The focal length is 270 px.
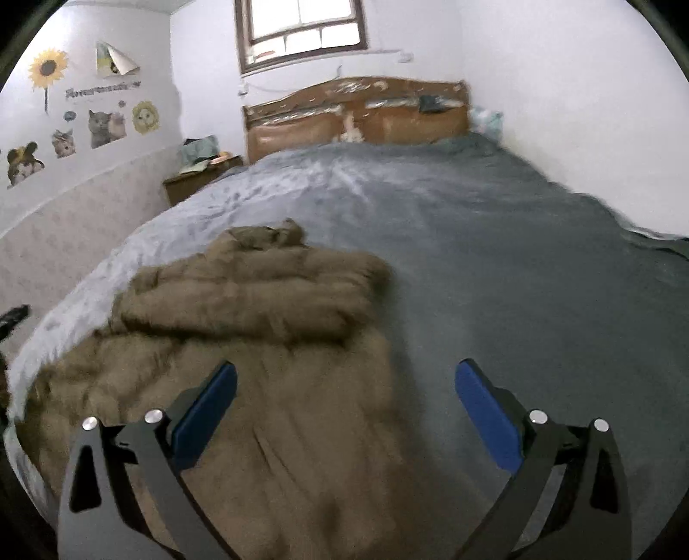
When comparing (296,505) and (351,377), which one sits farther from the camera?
(351,377)

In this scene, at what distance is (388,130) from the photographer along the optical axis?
5.513ft

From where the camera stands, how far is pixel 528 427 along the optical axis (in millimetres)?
58

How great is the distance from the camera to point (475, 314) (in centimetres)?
32.5

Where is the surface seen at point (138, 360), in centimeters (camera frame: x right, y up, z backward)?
(-26.9, -10.0, -25.4)

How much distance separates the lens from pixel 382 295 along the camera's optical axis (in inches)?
15.03

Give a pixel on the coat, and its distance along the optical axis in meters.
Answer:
[258, 344], 0.271 meters

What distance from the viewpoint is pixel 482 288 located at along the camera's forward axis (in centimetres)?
36.4

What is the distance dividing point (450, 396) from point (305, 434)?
14.4cm

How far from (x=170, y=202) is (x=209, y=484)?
238.4 centimetres

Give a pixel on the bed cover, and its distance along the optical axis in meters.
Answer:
(516,280), 0.365 meters

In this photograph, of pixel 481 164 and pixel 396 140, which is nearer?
pixel 481 164

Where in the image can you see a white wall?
(581, 107)

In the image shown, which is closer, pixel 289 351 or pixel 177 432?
pixel 177 432

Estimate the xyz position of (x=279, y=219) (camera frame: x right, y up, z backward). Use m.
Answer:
(-0.189, 0.176, -0.710)

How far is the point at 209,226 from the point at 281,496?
0.777 meters

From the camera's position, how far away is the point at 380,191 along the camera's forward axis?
806mm

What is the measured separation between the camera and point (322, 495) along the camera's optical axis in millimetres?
130

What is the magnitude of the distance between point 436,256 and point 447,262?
2.9 centimetres

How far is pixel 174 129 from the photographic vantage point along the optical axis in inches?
68.15
